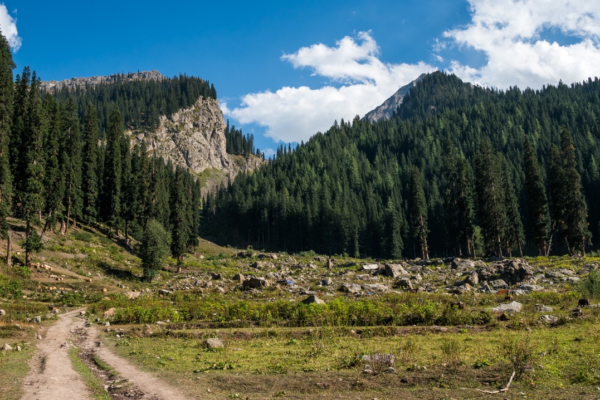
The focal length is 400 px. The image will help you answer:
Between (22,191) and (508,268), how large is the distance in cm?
6164

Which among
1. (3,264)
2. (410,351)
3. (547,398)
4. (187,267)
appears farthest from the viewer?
(187,267)

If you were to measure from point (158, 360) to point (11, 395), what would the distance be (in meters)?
6.35

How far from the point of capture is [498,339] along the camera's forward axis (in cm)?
1864

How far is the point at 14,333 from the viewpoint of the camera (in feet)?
68.5

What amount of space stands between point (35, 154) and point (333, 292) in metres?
44.1

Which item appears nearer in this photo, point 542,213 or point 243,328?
point 243,328

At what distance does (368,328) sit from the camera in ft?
77.5

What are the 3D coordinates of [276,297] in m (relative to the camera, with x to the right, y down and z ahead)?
(-2.46, 10.12, 40.31)

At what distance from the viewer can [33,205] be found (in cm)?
4691

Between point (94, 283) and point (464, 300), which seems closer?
point (464, 300)

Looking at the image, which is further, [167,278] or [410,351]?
[167,278]

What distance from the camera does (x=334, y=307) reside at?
27.9m

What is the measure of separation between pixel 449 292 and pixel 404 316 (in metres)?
16.7

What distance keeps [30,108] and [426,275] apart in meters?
65.2

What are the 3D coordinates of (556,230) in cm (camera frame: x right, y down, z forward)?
(4415, 576, 7144)

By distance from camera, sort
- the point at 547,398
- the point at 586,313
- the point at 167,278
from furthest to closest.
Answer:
the point at 167,278
the point at 586,313
the point at 547,398

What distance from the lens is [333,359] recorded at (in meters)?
15.8

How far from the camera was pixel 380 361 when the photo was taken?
14.1 metres

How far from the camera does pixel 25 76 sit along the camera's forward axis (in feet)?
228

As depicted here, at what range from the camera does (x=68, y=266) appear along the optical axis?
166ft

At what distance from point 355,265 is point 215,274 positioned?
25285mm

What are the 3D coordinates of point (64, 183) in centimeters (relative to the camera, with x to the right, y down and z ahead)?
(-3933, -251, 6565)
